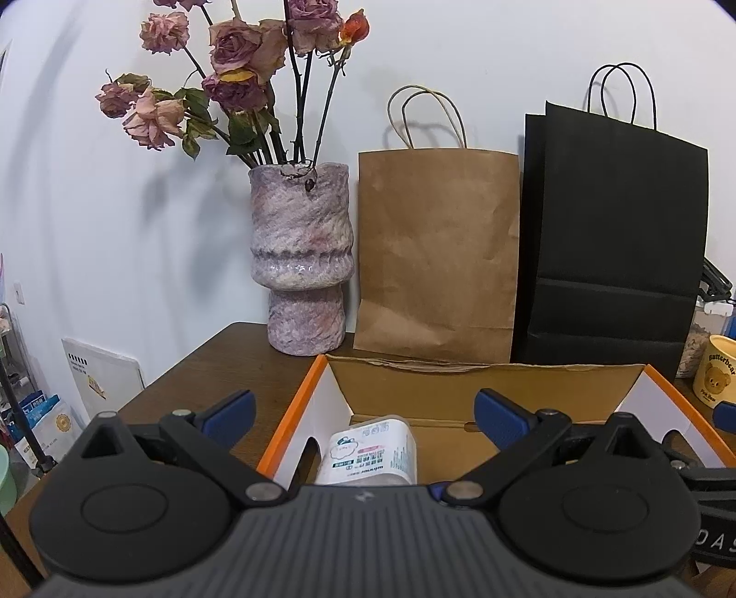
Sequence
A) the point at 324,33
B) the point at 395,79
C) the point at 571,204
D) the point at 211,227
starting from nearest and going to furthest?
the point at 324,33, the point at 571,204, the point at 395,79, the point at 211,227

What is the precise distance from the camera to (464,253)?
15.67 inches

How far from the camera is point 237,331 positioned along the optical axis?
1.700 feet

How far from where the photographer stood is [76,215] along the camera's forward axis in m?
0.610

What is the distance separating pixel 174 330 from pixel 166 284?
0.098 meters

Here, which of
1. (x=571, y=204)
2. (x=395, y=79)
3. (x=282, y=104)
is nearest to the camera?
(x=571, y=204)

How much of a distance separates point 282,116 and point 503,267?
1.251ft

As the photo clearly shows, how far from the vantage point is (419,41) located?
0.374m

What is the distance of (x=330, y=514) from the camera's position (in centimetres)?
5.3

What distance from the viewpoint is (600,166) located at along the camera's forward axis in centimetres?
29.4

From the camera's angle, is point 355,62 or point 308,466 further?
point 355,62

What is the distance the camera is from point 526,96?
0.370 meters

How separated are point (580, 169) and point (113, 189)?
83.0 centimetres

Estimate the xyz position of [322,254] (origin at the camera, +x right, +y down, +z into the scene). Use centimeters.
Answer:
(-5.0, -6.2, 39.6)

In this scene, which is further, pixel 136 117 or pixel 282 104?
pixel 282 104

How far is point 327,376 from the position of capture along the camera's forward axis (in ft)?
0.943

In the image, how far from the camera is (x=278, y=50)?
0.844ft

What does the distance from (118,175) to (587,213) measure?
0.823m

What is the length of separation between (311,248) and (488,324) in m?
0.233

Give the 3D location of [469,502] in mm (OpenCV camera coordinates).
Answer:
(20, 38, 56)

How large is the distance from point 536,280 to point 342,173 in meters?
0.257

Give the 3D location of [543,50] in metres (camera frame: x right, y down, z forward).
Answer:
(0.253, -0.365, 0.336)

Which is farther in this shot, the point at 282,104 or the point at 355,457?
the point at 282,104
